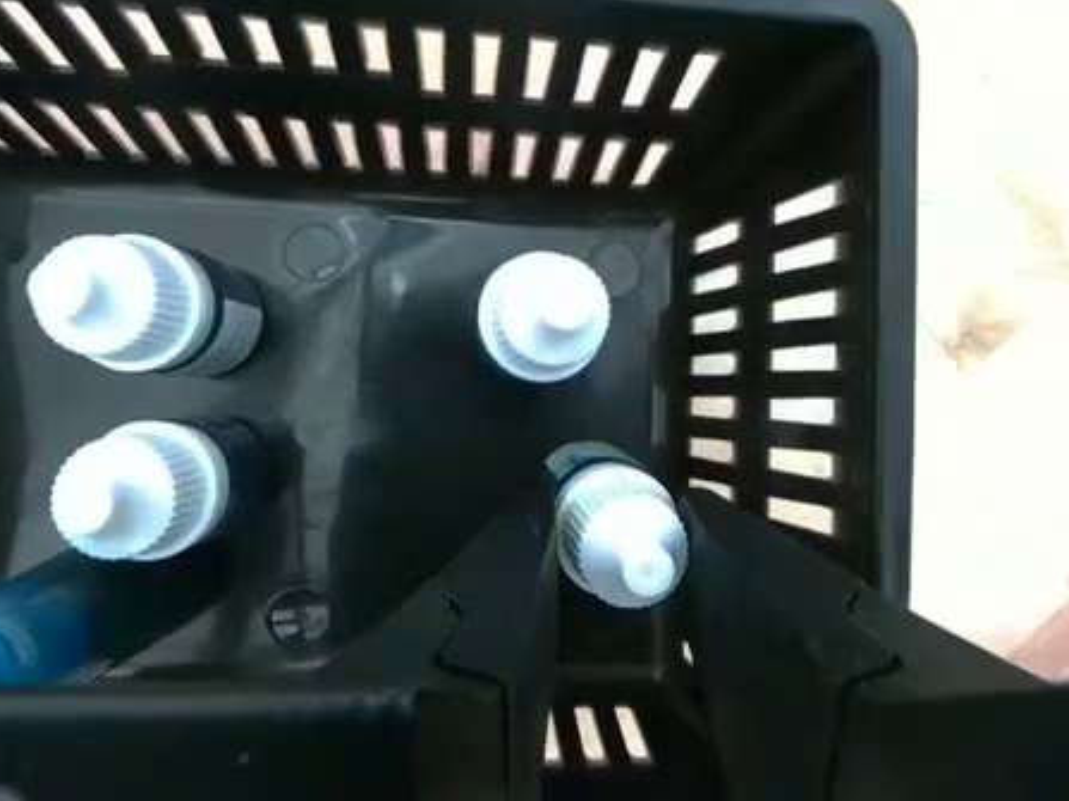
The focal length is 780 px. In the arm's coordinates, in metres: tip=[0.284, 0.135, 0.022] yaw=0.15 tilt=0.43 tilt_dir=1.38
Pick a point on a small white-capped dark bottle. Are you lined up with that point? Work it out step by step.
Small white-capped dark bottle: at (613, 527)
Spot straight below the gripper: (614, 514)
Gap right in the image: about -0.005 m
Gap up in the image: about 0.001 m
Image right, in the arm's axes = (cos(yaw), sin(yaw)) = (cos(0.15), sin(0.15)) = (0.989, 0.149)
Image up, in the arm's axes = (-sin(yaw), cos(yaw)) = (-0.149, 0.989)
Move = gap right * image right + gap up * image up = -0.005 * (0.989, 0.149) + 0.001 * (-0.149, 0.989) = (-0.005, 0.000) m
New position = tip + move = (0.284, 0.135) + (-0.005, 0.000) = (0.279, 0.135) m
Distance to move = sqrt((-0.005)^2 + 0.000^2) = 0.005 m
Lined up (within 0.02 m)? 0.005 < 0.02, so yes
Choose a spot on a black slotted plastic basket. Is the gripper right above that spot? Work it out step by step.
Black slotted plastic basket: at (787, 300)
Spot straight below the gripper: (614, 514)
Gap right in the image: about 0.028 m
Gap up in the image: about 0.031 m
Image right, in the arm's axes = (cos(yaw), sin(yaw)) = (cos(0.15), sin(0.15)) = (0.989, 0.149)
Image up, in the arm's axes = (-sin(yaw), cos(yaw)) = (-0.149, 0.989)
Move = gap right * image right + gap up * image up = 0.028 * (0.989, 0.149) + 0.031 * (-0.149, 0.989) = (0.023, 0.035) m
New position = tip + move = (0.284, 0.135) + (0.023, 0.035) = (0.307, 0.170) m
Distance to move = sqrt(0.023^2 + 0.035^2) = 0.042 m
Lined up (within 0.02 m)? 0.042 >= 0.02, so no
